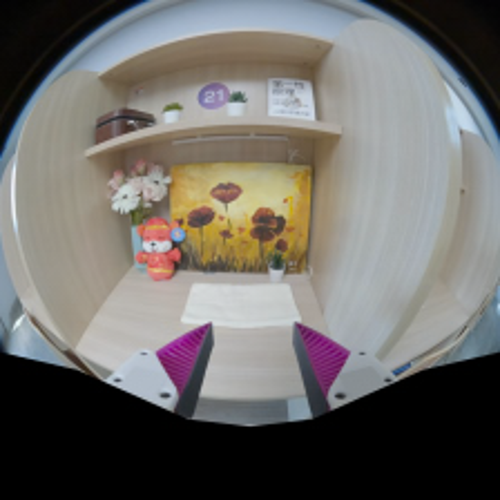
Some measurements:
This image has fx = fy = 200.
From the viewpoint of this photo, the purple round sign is 520 mm away.
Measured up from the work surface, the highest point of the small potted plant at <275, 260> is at 94 mm.
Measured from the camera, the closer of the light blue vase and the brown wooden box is the brown wooden box.
